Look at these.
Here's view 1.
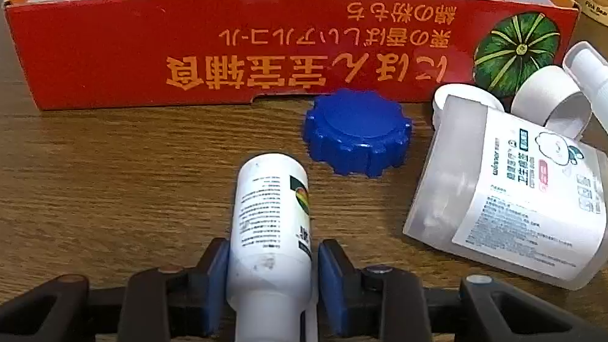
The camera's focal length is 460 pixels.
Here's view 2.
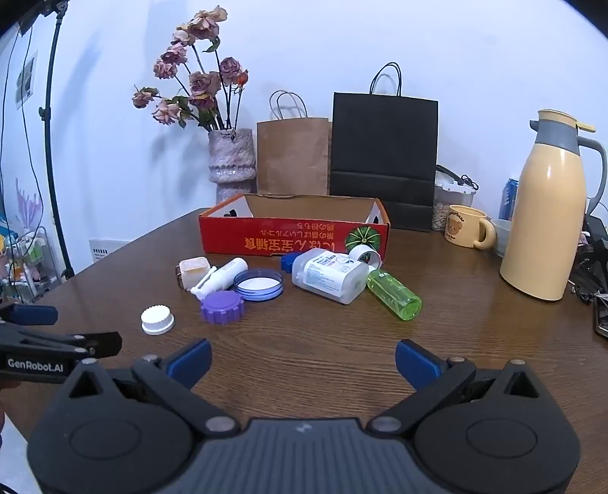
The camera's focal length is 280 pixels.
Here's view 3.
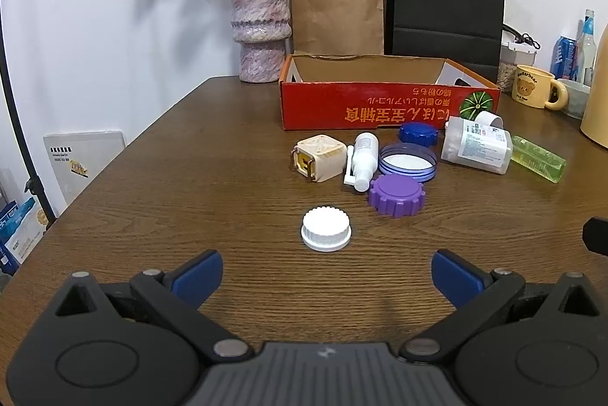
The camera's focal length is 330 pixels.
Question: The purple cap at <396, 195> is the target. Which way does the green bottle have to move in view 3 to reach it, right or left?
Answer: Left.

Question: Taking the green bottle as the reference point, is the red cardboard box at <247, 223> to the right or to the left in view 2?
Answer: Left.

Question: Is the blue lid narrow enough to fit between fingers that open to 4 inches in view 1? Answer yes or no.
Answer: Yes.

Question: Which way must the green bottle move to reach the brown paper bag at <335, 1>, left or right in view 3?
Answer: Left.

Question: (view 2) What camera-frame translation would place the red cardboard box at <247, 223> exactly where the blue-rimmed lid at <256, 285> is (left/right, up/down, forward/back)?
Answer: 1.2 inches right; 4.0 inches down; 3.1 inches back.

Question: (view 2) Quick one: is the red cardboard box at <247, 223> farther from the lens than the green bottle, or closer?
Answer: Farther.

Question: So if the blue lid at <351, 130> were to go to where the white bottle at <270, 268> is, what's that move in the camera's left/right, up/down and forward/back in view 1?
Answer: 1.5 inches left; 1.7 inches down; 3.2 inches back.

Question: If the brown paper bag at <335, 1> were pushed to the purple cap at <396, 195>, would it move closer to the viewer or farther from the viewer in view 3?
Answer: Closer.

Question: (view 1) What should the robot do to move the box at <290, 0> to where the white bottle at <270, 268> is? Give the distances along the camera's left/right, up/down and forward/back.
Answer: 0.3 inches left; 4.2 inches down; 3.2 inches back.

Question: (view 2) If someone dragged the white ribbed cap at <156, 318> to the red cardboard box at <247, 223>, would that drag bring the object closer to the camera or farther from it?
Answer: Farther.

